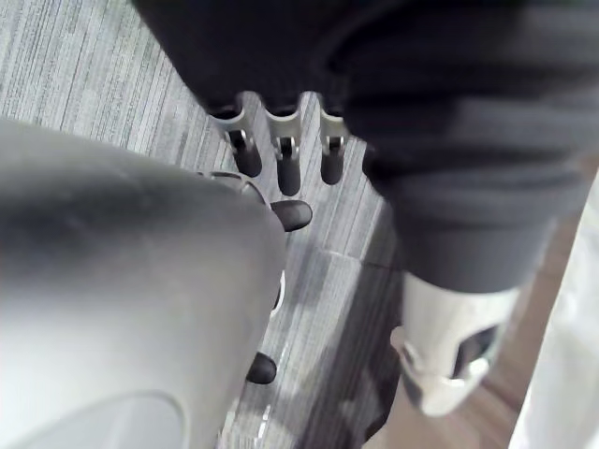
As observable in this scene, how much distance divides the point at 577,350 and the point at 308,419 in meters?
0.59

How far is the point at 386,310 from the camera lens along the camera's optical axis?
2.170 feet

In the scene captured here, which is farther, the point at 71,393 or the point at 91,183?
the point at 91,183

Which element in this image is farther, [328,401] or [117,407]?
[328,401]

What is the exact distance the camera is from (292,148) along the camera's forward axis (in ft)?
0.53

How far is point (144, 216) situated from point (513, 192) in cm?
10.7

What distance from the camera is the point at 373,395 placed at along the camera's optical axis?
0.68m

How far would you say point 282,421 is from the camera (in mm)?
654

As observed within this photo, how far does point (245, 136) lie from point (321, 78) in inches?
3.02

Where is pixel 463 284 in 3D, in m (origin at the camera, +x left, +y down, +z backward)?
(-0.035, 0.011, -0.064)

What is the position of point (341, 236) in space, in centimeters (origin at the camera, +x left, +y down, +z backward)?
(-7.6, 0.5, -63.4)

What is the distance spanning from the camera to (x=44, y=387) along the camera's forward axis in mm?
60

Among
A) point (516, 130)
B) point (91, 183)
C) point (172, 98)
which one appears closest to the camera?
point (516, 130)

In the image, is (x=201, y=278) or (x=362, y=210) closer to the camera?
(x=201, y=278)

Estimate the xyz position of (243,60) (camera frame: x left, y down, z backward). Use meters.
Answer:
(0.016, -0.045, -0.073)

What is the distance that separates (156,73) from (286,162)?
553 millimetres

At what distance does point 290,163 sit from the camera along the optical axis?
6.78 inches

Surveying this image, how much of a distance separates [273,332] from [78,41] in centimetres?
69.8

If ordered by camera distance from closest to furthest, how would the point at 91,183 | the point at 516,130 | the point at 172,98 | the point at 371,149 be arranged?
the point at 516,130
the point at 371,149
the point at 91,183
the point at 172,98

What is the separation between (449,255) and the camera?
62mm

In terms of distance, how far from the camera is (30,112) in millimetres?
540

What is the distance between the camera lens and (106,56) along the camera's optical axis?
21.50 inches

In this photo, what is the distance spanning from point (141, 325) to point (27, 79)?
73.7 centimetres
